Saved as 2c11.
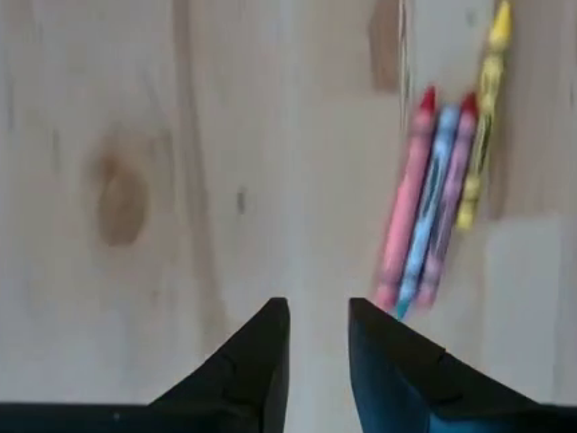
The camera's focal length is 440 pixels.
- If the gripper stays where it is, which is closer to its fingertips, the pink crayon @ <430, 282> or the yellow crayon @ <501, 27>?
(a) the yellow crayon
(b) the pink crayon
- b
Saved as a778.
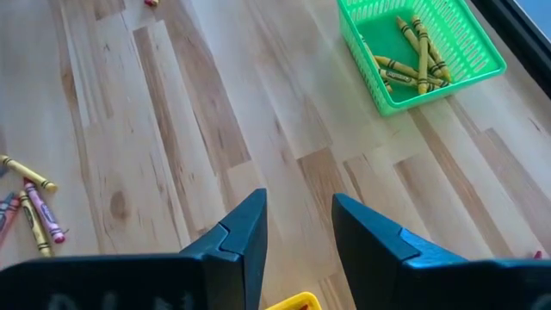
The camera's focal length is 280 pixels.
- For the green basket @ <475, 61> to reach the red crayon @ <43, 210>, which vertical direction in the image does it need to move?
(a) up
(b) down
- b
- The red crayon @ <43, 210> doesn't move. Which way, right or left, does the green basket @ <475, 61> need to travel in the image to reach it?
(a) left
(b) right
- a
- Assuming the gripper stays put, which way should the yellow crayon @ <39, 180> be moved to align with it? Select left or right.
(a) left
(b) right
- b
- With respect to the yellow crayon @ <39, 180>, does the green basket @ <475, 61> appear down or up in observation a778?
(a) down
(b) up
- b
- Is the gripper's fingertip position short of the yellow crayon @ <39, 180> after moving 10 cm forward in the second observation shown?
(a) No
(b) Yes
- b
